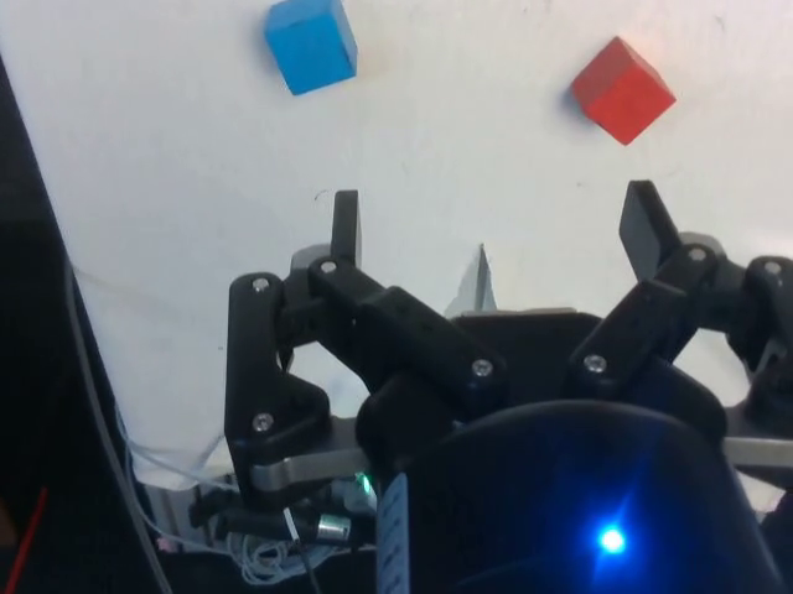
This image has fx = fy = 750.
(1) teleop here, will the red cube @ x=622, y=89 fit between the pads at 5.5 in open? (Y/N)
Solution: Y
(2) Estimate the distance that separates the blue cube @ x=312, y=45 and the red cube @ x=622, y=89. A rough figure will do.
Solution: 9 in
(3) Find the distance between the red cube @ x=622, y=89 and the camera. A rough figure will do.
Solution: 22 in
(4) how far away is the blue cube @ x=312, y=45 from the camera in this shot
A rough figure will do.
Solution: 20 in
